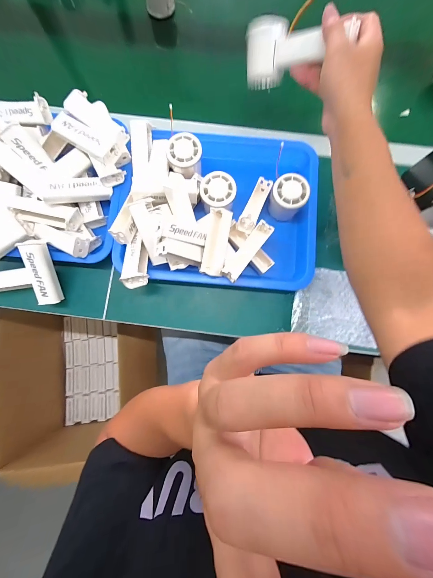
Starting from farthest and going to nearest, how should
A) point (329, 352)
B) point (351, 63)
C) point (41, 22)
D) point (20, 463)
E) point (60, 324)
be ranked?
point (60, 324) > point (20, 463) > point (41, 22) > point (351, 63) > point (329, 352)

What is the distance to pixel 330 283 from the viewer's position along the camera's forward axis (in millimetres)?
410

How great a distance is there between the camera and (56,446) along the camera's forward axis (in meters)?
0.861

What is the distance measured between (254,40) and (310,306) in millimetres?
402

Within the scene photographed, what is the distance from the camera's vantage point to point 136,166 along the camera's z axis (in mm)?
400

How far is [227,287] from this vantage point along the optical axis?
1.354ft

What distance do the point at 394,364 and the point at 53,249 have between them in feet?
1.607

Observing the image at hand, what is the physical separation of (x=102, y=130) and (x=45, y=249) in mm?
201

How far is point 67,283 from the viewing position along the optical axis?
41.2 cm

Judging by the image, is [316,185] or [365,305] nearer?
[365,305]

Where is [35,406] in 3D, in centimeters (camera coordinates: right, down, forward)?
(-61.3, 39.7, 80.9)

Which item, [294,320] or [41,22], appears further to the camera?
[41,22]

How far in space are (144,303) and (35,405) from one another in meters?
0.724

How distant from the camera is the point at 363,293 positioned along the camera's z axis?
28.3 cm

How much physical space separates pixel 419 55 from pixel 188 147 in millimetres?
1473

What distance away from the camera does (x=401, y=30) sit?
1.074 m

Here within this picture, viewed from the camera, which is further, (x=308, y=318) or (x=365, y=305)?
(x=308, y=318)

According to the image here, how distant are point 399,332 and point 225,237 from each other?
0.822 ft

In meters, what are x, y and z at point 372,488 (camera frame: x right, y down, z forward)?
(0.034, 0.043, 0.052)

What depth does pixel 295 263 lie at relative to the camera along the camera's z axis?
16.39 inches

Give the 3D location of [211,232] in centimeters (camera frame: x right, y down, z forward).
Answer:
(-0.8, -8.8, 37.4)

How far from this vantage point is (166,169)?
407 millimetres

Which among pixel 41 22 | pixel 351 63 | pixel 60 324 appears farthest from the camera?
pixel 60 324
